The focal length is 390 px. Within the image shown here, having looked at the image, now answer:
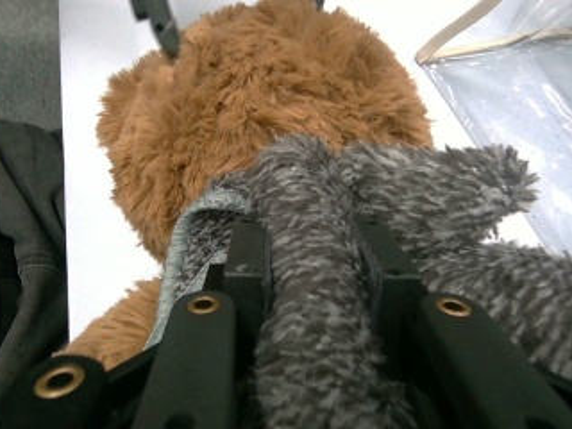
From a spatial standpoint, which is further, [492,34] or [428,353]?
[492,34]

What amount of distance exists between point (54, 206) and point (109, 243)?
0.161 metres

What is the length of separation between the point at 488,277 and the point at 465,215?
0.095ft

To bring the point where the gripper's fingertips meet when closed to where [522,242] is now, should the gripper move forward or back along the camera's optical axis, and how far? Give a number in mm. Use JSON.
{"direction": "forward", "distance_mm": 145}

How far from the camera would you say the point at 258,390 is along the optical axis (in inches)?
2.55

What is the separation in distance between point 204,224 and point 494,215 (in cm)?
9.2

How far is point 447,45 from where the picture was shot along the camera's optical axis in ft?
1.115

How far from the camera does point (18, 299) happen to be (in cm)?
28.4

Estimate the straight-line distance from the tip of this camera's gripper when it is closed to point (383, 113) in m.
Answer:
0.094

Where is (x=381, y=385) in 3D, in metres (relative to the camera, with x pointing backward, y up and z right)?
(-0.069, -0.030, 0.017)

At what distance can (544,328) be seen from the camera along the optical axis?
85mm

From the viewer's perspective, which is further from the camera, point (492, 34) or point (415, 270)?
point (492, 34)

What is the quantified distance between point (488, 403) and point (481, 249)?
0.219 feet

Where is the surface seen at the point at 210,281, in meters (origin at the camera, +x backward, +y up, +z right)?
(-0.087, -0.015, -0.017)

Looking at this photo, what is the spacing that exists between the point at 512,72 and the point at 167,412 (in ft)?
1.273

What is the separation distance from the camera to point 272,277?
8.2 cm

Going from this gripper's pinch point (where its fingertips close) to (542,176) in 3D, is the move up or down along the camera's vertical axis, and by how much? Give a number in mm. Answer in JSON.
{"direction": "up", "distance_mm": 34}

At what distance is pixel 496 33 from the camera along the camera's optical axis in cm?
36.2

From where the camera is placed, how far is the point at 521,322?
8.8 centimetres

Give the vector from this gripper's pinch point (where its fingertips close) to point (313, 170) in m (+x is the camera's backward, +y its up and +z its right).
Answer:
(-0.001, 0.019, 0.005)

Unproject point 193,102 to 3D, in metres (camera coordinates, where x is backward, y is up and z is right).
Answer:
(-0.174, 0.051, -0.042)

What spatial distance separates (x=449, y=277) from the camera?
103 mm

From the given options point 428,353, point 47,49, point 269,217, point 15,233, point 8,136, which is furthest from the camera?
point 47,49

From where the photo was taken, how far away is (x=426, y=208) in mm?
124

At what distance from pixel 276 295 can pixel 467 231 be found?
7.0 centimetres

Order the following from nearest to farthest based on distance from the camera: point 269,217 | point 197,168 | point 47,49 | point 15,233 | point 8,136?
point 269,217 < point 197,168 < point 15,233 < point 8,136 < point 47,49
